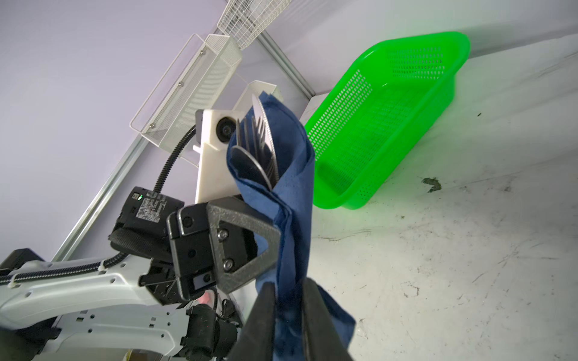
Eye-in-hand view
Euclidean distance the surface at <370, 222> to the surface at <373, 266> = 8cm.
farther from camera (the surface at <409, 323> vs the surface at <402, 65>) = The surface at <402, 65>.
the surface at <370, 222>/the surface at <139, 275> farther from lens = The surface at <370, 222>.
the surface at <139, 275> ↔ the surface at <402, 65> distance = 61cm.
depth at the surface at <501, 49> = 39cm.
the surface at <373, 266> depth (from camera) = 35cm.
sensor-to-surface at <84, 339> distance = 31cm.
